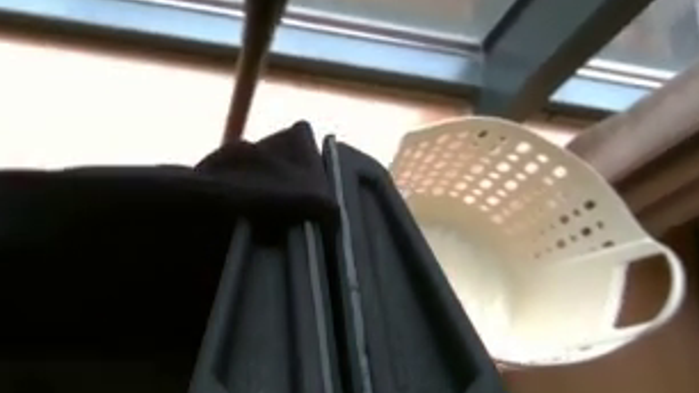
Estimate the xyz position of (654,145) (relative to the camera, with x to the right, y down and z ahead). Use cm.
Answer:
(48.9, -8.3, 125.8)

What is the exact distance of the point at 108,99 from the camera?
1.385 m

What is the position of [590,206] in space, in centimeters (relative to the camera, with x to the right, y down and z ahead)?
(37.2, 1.6, 120.2)

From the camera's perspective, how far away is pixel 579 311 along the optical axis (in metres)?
1.168

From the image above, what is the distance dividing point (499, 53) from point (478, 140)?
1.115 feet

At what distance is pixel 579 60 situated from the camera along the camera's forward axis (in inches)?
50.09

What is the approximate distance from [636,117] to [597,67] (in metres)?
0.307

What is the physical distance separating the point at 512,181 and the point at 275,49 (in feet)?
1.696

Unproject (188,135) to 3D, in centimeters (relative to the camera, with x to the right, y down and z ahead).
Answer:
(-30.6, -11.6, 139.7)

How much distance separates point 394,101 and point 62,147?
663 mm

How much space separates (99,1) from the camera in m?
1.412

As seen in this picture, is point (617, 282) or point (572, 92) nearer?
point (617, 282)

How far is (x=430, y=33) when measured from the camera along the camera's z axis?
154.2 cm

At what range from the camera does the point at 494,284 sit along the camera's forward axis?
136.2cm

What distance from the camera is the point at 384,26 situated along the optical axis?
1.519m

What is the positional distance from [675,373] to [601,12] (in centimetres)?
71.7

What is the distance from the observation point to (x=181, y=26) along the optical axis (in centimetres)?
142.5

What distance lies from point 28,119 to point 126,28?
0.841 feet

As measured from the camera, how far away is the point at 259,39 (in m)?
0.577
